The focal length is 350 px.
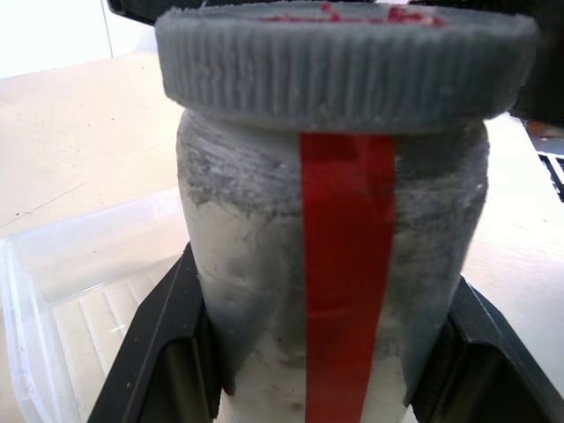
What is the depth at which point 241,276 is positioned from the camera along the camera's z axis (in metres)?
0.054

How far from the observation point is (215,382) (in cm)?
6.7

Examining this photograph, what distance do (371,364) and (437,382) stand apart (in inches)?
0.59

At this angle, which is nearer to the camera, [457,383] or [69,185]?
[457,383]

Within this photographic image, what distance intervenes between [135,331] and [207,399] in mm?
19

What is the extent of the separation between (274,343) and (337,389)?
0.59 inches

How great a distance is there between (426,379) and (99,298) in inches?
7.64

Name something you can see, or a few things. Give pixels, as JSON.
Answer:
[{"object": "clear box", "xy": [53, 300]}, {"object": "jar", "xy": [343, 290]}]

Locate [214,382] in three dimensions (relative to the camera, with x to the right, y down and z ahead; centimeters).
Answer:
(-1.3, 3.3, 6.7)

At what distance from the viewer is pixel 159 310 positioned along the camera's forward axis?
0.063 metres

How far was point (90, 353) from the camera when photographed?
0.177 metres

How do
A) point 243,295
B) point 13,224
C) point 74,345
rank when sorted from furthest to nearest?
1. point 13,224
2. point 74,345
3. point 243,295

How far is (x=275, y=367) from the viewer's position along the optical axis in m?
0.059

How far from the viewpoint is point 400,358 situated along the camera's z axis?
0.059 m

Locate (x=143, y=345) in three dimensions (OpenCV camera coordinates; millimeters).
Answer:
(-23, 22, 57)

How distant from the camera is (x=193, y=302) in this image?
6.3cm

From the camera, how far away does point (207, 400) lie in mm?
65

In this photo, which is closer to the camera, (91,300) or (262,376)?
(262,376)
